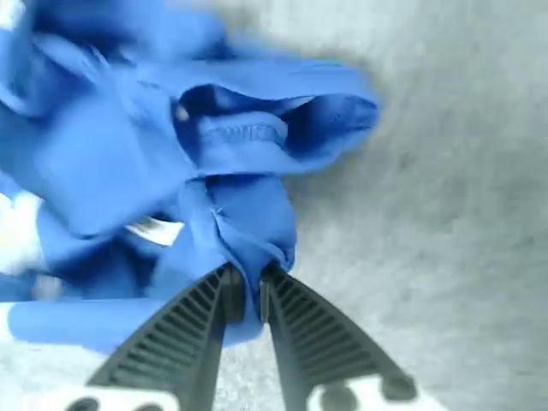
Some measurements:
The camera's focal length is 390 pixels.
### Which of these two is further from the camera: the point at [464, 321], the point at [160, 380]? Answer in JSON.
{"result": "point at [464, 321]"}

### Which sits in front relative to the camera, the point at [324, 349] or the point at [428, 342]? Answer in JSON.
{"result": "point at [324, 349]"}

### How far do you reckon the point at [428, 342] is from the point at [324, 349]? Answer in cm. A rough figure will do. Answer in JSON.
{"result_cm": 12}

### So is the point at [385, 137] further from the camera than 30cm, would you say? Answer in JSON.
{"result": false}

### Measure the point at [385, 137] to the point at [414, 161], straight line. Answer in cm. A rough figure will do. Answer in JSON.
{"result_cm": 2}

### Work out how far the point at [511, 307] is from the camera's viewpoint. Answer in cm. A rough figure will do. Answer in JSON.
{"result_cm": 18}

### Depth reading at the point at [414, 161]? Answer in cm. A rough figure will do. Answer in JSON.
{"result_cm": 19}

